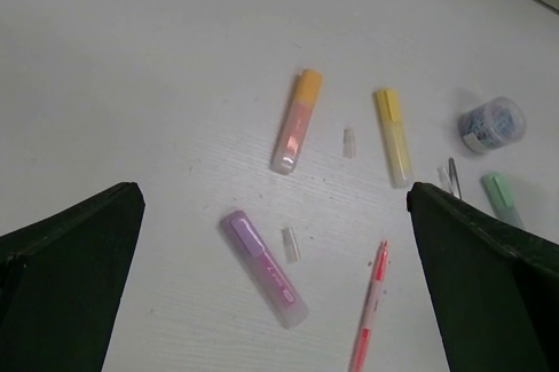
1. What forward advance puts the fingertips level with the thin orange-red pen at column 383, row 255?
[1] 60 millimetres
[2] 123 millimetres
[2]
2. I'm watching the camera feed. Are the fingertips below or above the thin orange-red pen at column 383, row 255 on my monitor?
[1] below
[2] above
[2]
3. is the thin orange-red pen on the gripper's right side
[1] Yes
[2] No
[1]
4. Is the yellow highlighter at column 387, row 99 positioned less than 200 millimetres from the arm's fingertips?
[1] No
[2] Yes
[1]
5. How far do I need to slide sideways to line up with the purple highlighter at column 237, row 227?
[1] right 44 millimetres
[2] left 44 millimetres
[2]
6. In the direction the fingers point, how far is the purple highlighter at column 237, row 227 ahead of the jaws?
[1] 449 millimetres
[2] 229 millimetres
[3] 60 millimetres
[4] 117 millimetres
[4]
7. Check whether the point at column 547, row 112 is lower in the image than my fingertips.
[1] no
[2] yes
[1]
